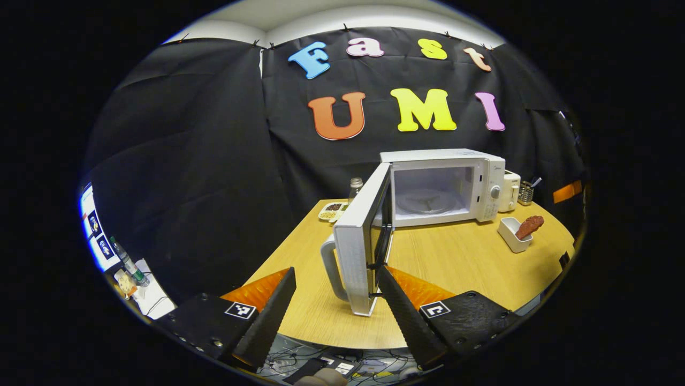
Q: Locate the door and estimate the distance from the camera (inches).
A: (361, 241), 6.0 inches
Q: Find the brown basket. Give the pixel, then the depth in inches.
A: I don't see any brown basket in this image.
Q: So how far away from us is the spot at (352, 291) in this picture (inches)?
A: 7.6 inches.
